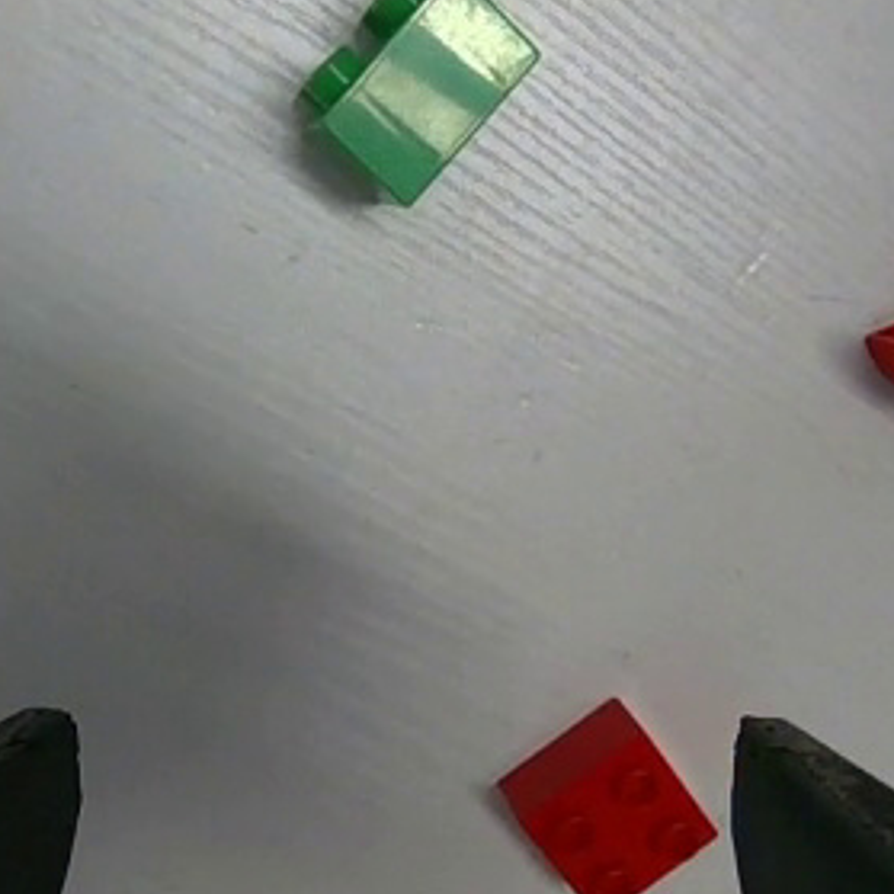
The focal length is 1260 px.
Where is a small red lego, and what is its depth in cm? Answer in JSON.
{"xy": [600, 799], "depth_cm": 25.4}
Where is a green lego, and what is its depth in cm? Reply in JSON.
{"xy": [398, 107], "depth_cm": 19.3}
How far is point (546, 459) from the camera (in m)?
0.25
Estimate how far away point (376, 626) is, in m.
0.25
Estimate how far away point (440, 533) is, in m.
0.25
